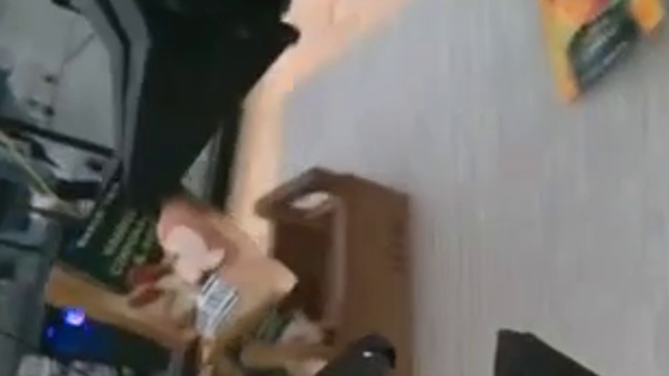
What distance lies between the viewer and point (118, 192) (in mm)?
240

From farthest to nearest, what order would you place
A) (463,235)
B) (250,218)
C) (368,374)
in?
(250,218), (463,235), (368,374)

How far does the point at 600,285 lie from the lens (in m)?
0.29

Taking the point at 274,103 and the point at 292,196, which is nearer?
the point at 292,196

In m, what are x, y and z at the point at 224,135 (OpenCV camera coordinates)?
(-0.094, -0.044, 0.619)

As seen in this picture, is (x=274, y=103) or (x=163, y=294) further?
(x=274, y=103)

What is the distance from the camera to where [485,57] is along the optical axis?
1.280ft

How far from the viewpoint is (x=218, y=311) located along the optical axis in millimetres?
244

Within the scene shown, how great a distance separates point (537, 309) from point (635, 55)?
122mm

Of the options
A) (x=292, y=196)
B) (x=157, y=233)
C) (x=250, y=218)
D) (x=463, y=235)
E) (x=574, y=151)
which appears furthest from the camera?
(x=250, y=218)

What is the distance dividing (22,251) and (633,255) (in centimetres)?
272.5

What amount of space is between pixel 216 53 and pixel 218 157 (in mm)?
382

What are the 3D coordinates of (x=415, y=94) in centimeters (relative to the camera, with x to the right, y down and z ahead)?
(5.0, -5.7, 43.3)

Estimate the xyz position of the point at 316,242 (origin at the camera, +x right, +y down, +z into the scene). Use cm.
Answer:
(-1.1, 3.4, 43.2)

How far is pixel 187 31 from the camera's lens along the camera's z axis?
22.8 centimetres

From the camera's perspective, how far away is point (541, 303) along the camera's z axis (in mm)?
314

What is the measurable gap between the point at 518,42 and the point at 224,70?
0.638ft

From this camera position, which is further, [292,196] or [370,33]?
[370,33]

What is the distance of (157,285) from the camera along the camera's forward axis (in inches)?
9.90

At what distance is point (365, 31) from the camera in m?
0.50

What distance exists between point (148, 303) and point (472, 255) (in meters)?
0.17

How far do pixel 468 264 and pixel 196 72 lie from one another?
0.608 ft

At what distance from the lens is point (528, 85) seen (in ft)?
1.18
